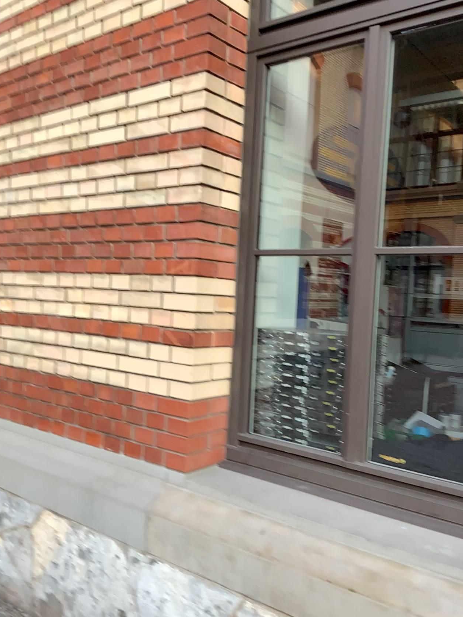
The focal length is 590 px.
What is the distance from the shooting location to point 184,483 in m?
2.25

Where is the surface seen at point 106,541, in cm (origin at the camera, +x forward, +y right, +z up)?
(246, -52, -97)

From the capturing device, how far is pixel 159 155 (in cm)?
241

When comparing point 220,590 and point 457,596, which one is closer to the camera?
point 457,596

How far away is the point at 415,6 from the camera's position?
6.41 feet

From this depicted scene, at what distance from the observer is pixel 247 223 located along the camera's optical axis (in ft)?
7.78

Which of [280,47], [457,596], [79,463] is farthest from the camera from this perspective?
[79,463]

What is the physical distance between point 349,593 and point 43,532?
158cm

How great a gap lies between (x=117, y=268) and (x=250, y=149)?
0.76 m

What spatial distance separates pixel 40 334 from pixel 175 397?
36.5 inches

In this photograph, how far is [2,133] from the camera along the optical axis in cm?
320

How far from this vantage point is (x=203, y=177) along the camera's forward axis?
2.34 meters

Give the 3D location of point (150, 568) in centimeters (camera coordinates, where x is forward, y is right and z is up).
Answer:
(226, -31, -100)

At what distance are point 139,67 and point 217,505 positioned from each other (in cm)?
180

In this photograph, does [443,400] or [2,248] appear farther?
[443,400]

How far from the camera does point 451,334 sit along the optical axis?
15.6 ft

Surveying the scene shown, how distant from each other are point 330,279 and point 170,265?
186cm

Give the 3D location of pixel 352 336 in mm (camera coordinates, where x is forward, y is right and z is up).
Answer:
(2240, 465, -110)

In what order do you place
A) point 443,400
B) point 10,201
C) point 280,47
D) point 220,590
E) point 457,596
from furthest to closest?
point 443,400 → point 10,201 → point 280,47 → point 220,590 → point 457,596

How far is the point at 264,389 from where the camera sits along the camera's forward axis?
2460 millimetres

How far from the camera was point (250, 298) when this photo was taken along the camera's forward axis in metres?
2.43

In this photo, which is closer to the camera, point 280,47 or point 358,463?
point 358,463

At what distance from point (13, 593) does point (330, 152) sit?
125 inches
